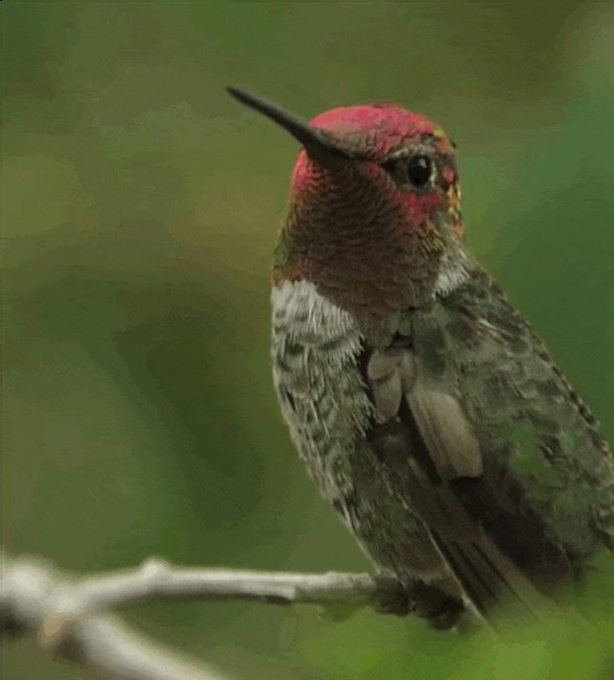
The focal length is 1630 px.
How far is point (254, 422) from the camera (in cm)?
25.5
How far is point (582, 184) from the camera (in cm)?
20.8
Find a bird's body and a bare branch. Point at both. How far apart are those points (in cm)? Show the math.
Bird's body: pixel (423, 373), depth ≈ 19.6 cm
Bare branch: pixel (221, 588), depth ≈ 17.4 cm
Difference in the image plane ≈ 3.2 cm
Depth difference = 19.6 - 17.4 = 2.2 cm
Total distance = sqrt(difference in the image plane^2 + depth difference^2) = sqrt(3.2^2 + 2.2^2) = 3.9 cm
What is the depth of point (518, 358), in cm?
19.9
